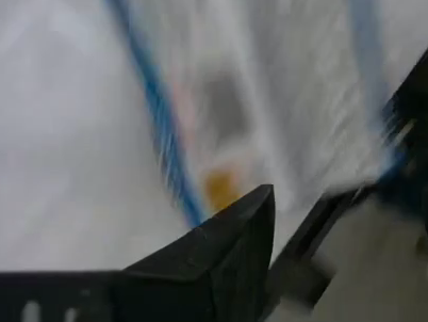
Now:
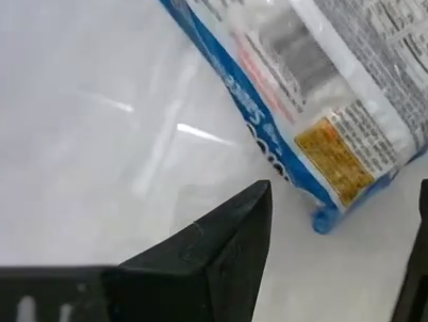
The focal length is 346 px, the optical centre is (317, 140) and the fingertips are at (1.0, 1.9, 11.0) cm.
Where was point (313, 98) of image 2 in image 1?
[225, 147]
